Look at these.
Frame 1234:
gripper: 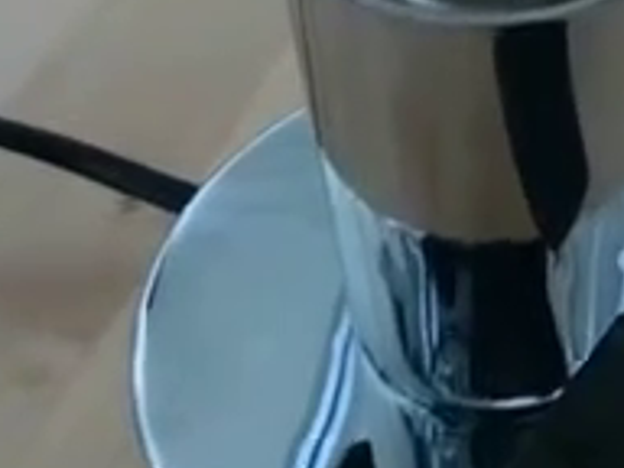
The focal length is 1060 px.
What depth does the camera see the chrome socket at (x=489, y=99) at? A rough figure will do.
Looks like 9 centimeters.

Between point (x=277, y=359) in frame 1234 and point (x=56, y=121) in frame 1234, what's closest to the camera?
Point (x=277, y=359) in frame 1234, by the look of it.

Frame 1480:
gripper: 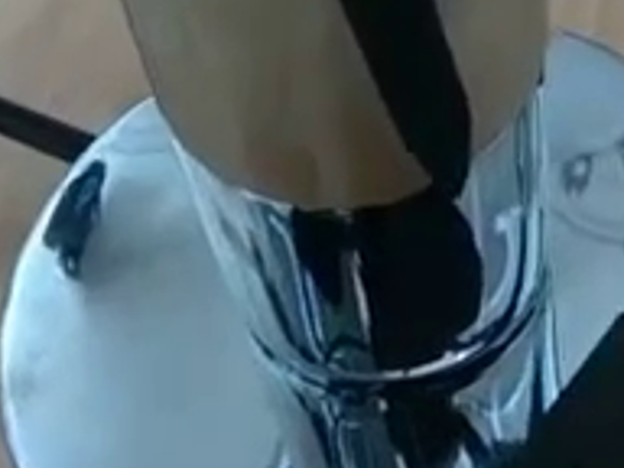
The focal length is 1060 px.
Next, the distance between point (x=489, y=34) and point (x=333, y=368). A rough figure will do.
approx 5 centimeters

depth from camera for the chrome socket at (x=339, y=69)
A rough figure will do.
Its depth is about 9 centimeters.

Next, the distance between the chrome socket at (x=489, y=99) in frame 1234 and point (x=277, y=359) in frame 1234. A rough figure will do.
Approximately 7 centimeters.

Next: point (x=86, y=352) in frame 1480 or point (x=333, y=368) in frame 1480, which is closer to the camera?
That would be point (x=333, y=368) in frame 1480.

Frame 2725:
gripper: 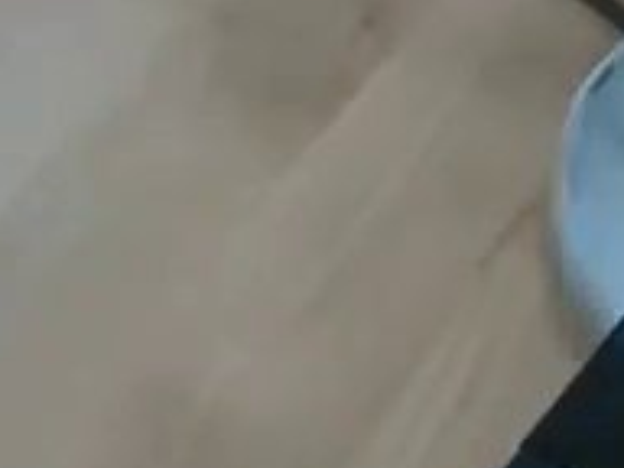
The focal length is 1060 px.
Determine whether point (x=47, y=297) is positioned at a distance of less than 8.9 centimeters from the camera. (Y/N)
N.

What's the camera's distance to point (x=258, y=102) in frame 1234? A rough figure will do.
Around 20 centimeters.

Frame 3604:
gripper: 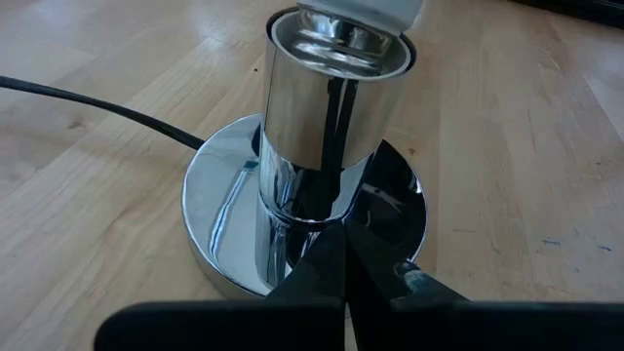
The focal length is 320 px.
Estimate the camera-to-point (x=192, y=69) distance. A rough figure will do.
Roughly 22 centimeters.

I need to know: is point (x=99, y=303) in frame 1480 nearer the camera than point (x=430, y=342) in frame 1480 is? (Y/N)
N.

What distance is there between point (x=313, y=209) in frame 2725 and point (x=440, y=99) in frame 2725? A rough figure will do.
The distance is about 3 centimeters.

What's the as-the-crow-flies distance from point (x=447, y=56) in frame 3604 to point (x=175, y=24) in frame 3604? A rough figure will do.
About 22 centimeters, straight-line.

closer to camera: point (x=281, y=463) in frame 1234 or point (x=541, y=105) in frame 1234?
Point (x=541, y=105) in frame 1234, it seems.

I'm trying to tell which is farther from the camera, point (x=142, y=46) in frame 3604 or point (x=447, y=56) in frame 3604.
Point (x=447, y=56) in frame 3604 is the more distant one.

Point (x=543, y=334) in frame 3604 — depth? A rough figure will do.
It's about 4 centimeters away.

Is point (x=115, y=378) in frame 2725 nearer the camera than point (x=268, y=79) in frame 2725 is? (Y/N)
Y.

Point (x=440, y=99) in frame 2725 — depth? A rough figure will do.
Depth: 21 centimeters.

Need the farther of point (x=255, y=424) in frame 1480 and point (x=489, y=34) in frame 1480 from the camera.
Point (x=255, y=424) in frame 1480 lies farther out.

